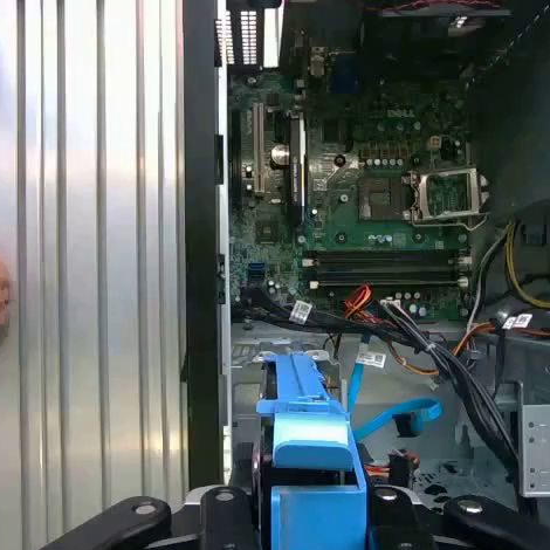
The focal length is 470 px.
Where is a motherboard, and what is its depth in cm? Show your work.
Pixel: (331, 155)
Edges: (342, 301), (355, 84)
Size in the image = sqrt((355 - 342)**2 + (301 - 84)**2) = 217 px
Real size ~ 20.9 cm
Depth = focal length * real size / size in the image = 470 * 20.9 / 217 = 45.3 cm
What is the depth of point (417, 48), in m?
0.372
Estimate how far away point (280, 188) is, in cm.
44.4
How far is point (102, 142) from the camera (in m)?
0.464
